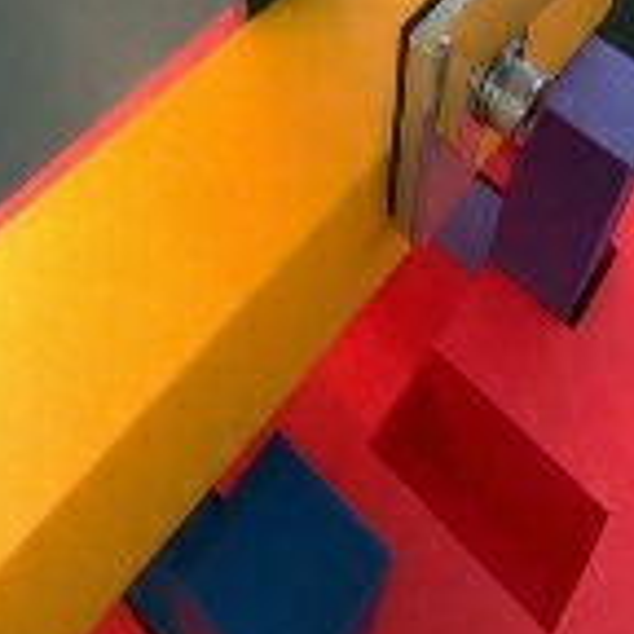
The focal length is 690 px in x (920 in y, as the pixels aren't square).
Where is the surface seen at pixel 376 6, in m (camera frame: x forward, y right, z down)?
(0.139, 0.012, -0.048)

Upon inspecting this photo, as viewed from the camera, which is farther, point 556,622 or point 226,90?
point 556,622

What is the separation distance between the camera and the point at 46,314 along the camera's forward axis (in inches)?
4.20

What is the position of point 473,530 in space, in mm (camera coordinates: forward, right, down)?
(238, 54, 55)

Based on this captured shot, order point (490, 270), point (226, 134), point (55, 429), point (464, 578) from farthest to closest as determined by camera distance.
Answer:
point (490, 270)
point (464, 578)
point (226, 134)
point (55, 429)

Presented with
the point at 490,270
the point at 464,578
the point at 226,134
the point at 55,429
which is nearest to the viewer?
the point at 55,429

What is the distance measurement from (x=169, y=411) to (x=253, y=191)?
32 millimetres

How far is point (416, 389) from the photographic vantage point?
233mm

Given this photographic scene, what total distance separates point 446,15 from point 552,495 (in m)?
0.14

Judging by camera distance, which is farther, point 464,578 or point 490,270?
point 490,270

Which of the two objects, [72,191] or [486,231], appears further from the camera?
[486,231]

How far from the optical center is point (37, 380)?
10.2 centimetres

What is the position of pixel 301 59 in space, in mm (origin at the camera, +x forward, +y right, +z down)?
(132, -3, -38)

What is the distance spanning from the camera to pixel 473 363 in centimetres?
21.3

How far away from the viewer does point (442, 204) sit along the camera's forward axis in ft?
0.43

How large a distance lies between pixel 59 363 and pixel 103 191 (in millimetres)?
25

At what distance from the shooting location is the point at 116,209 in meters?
0.12

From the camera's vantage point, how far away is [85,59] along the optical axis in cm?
34.2

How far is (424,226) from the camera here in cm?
13.0

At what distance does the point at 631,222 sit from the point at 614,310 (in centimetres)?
3.1

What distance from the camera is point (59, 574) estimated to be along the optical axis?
10.4cm

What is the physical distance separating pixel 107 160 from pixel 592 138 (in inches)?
4.95
